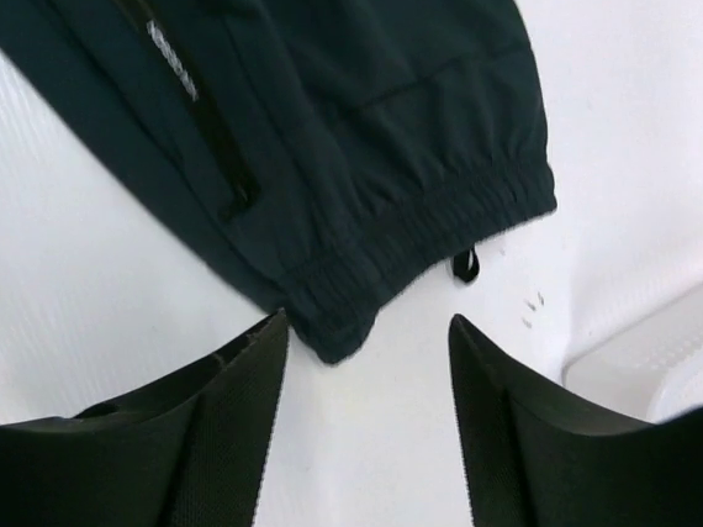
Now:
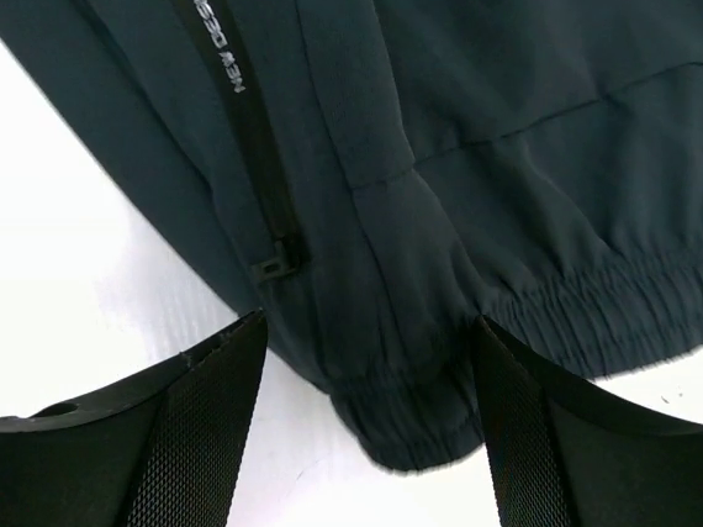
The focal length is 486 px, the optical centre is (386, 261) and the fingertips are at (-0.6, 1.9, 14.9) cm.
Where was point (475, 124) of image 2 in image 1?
[346, 100]
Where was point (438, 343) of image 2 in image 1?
[352, 228]
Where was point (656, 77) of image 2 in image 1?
[448, 65]
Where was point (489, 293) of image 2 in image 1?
[379, 202]
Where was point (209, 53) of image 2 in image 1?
[172, 77]
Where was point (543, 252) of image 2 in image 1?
[406, 177]
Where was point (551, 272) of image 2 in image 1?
[415, 188]
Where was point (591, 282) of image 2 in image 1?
[441, 191]
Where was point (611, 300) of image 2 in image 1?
[456, 200]
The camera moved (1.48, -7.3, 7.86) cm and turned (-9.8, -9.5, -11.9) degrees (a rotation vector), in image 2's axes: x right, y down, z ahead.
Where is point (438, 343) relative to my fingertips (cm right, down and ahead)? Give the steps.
Same point in image 1: (352, 228)
Lens distortion: small
Without the rotation = (352, 228) rotated by (9.8, 9.5, 11.9) degrees = (449, 145)
Disparity in y = 145 − 343 = -198 px
Pixels from centre = 145 − 261 = -116 px
Depth = (focal length × move down − pixels from centre × move ahead) ÷ disparity = (486 × (-7.3) − (-116) × 7.86) ÷ (-198) = (-3547.8 − (-911.76)) ÷ (-198) = -2636.04 ÷ (-198) = 13.3 cm
Right of the camera = (x − centre x) × depth ÷ focal length = (438 − 386) × 13.3 ÷ 486 = 1.4 cm
Down from the camera = (y − centre y) × depth ÷ focal length = (343 − 261) × 13.3 ÷ 486 = 2.2 cm
From the fingertips = (right, down, depth) − fingertips = (1.4, 2.2, 13.3) − (-0.6, 1.9, 14.9) = (2.0, 0.3, -1.6) cm
Would closing now pinch that exact spot? maybe
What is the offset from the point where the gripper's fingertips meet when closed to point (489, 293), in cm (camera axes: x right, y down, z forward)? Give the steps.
Same point in image 1: (379, 202)
Lens distortion: small
Without the rotation = (379, 202) rotated by (9.8, 9.5, 11.9) degrees = (483, 122)
Disparity in y = 122 − 293 = -171 px
Pixels from centre = 122 − 261 = -139 px
Depth = (focal length × move down − pixels from centre × move ahead) ÷ disparity = (486 × (-7.3) − (-139) × 7.86) ÷ (-171) = (-3547.8 − (-1092.54)) ÷ (-171) = -2455.26 ÷ (-171) = 14.4 cm
Right of the camera = (x − centre x) × depth ÷ focal length = (489 − 386) × 14.4 ÷ 486 = 3.1 cm
Down from the camera = (y − centre y) × depth ÷ focal length = (293 − 261) × 14.4 ÷ 486 = 0.9 cm
From the fingertips = (right, down, depth) − fingertips = (3.1, 0.9, 14.4) − (-0.6, 1.9, 14.9) = (3.7, -1.0, -0.5) cm
Would closing now pinch that exact spot? maybe
